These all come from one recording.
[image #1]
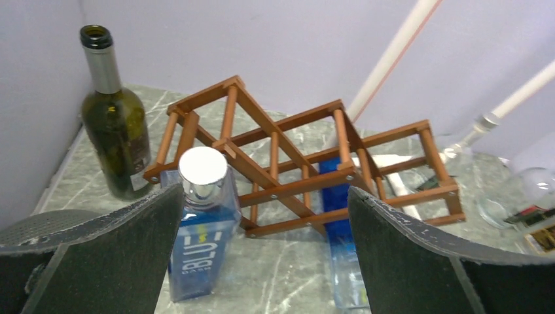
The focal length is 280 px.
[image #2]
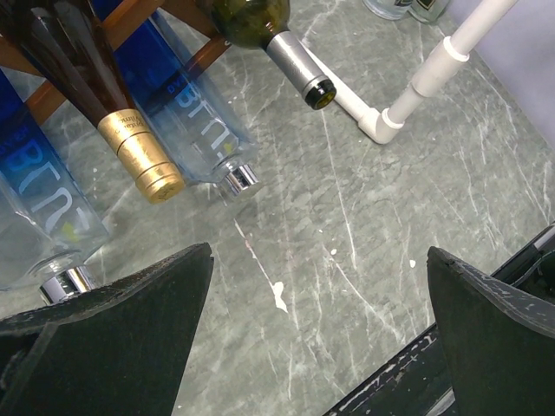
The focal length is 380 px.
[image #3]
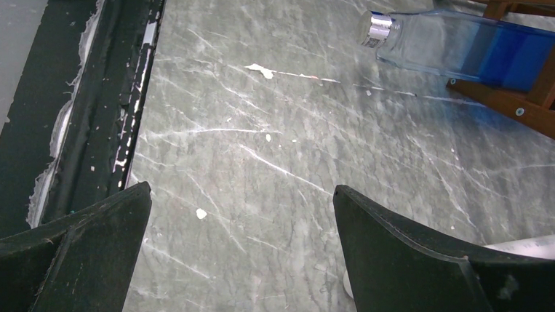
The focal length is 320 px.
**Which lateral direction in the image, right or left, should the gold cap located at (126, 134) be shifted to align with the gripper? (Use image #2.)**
right

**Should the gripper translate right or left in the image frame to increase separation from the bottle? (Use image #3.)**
left

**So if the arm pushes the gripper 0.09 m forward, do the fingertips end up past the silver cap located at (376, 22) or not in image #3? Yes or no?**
no

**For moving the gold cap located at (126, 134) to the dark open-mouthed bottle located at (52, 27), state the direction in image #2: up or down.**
up

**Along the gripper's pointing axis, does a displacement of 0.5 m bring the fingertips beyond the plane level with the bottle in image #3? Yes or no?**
yes

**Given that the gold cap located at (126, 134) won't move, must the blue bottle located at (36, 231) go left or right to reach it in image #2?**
right

